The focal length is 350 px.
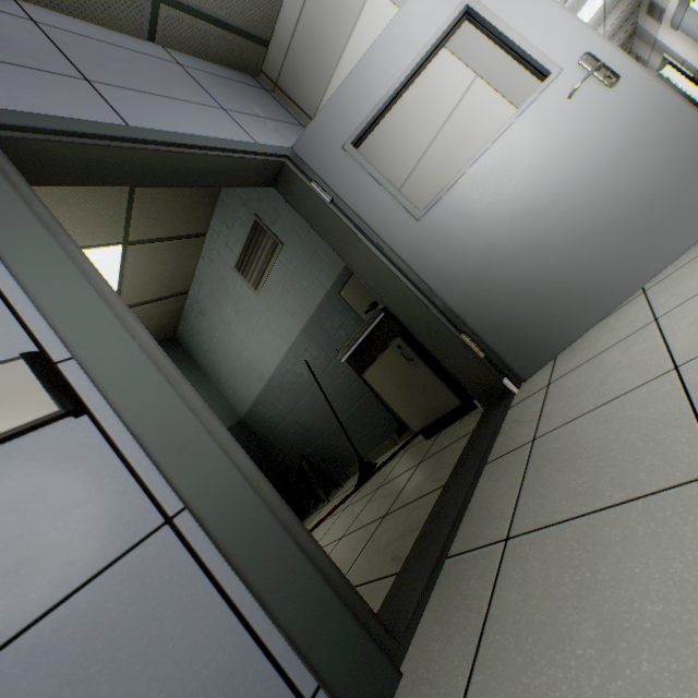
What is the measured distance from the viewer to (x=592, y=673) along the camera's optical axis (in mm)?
532

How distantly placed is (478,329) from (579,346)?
20.2 inches

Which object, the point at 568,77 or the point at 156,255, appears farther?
the point at 156,255

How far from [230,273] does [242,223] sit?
67 cm

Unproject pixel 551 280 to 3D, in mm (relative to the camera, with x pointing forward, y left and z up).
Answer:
(1871, -1085, 365)

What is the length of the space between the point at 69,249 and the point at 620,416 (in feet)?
5.75

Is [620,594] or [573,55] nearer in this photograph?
[620,594]

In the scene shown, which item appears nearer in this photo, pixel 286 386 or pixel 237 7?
pixel 237 7

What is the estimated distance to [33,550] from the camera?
0.67m

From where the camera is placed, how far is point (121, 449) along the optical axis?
0.84 metres

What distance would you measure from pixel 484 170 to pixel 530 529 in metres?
1.80

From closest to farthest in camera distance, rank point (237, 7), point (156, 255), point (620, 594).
1. point (620, 594)
2. point (237, 7)
3. point (156, 255)

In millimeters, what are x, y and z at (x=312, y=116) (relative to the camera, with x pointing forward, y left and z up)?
(2975, 311, 1985)

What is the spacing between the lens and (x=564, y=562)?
75cm

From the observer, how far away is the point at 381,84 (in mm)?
2055

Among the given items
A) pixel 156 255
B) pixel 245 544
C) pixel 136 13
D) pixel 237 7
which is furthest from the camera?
pixel 156 255

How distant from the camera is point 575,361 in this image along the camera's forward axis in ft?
5.59

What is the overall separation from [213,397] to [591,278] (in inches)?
189

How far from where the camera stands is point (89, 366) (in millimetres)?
888

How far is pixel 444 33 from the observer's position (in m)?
1.94

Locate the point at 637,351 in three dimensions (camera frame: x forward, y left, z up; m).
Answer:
(1.29, -1.07, -0.01)

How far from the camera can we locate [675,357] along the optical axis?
1.07 metres

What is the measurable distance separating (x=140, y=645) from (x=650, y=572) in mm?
930
